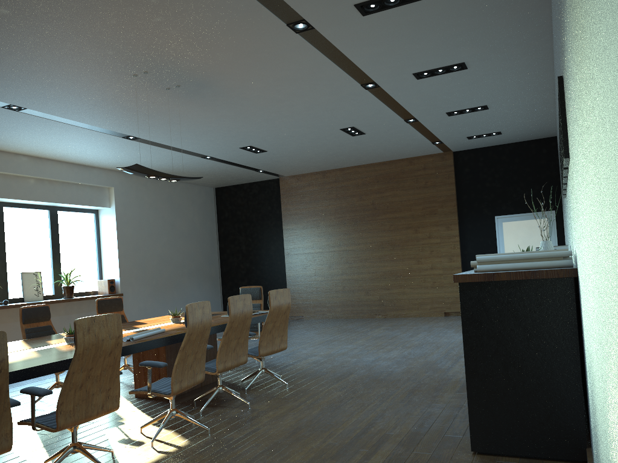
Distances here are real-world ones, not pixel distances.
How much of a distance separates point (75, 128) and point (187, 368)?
535 cm

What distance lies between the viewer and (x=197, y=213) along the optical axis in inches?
555

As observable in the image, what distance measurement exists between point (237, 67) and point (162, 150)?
4.28m

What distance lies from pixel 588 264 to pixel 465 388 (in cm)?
391

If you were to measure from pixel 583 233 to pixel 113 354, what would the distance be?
10.3 feet

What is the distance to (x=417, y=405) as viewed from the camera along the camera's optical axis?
496 cm

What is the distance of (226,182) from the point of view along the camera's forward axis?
14.2 metres

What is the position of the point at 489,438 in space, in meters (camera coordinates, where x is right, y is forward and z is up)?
(1.21, 3.59, -1.23)

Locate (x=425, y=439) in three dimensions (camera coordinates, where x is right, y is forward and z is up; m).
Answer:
(0.88, 4.01, -1.38)

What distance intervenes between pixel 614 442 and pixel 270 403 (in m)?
4.42

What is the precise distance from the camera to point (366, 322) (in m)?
12.1

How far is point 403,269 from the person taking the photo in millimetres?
12514

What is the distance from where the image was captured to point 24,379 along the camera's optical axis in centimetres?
365

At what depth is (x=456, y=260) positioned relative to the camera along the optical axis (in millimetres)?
11989

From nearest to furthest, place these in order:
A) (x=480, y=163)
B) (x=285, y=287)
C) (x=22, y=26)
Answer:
1. (x=22, y=26)
2. (x=480, y=163)
3. (x=285, y=287)

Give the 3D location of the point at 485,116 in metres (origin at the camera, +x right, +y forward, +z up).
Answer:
(3.03, 9.19, 2.40)

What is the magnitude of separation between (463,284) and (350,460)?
1.44 m

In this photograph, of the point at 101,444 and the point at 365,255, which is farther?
the point at 365,255

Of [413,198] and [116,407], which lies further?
[413,198]

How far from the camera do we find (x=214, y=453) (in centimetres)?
403

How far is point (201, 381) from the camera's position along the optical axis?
4.76 metres

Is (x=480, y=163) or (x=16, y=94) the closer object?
(x=16, y=94)

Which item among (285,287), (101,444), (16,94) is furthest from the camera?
(285,287)
